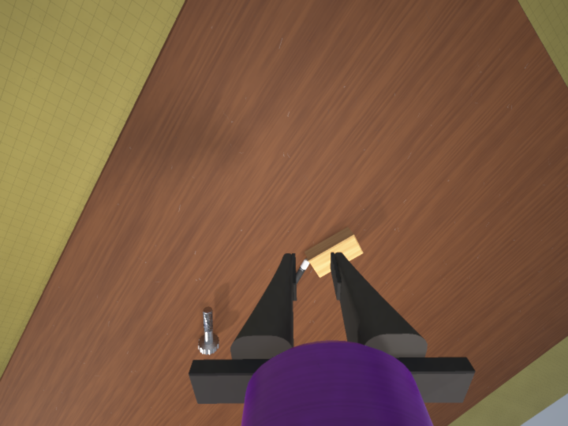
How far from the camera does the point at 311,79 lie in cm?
27.0

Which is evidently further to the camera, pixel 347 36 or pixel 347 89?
pixel 347 89

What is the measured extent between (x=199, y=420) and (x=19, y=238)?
3.655 ft

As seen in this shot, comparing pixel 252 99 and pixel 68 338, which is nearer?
pixel 252 99

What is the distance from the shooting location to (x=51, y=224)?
1.106 metres

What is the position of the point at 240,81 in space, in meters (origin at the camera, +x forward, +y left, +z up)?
(0.258, 0.040, 0.121)

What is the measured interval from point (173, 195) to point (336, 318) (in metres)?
0.310

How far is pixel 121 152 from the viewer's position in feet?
0.874

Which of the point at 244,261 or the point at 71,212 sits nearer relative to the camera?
the point at 244,261

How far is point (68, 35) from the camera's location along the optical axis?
2.788 ft

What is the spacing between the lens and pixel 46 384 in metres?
0.385

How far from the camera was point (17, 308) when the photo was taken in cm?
124.8

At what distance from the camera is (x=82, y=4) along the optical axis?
82.4cm

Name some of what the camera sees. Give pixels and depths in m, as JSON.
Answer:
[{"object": "block", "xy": [333, 244], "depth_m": 0.348}, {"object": "bolt", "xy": [208, 340], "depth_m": 0.380}]

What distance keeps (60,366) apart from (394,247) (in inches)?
18.95

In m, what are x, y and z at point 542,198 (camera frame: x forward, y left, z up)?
(0.410, -0.378, 0.021)

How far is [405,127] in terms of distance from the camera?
31.3 centimetres

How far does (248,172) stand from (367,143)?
13.6 centimetres
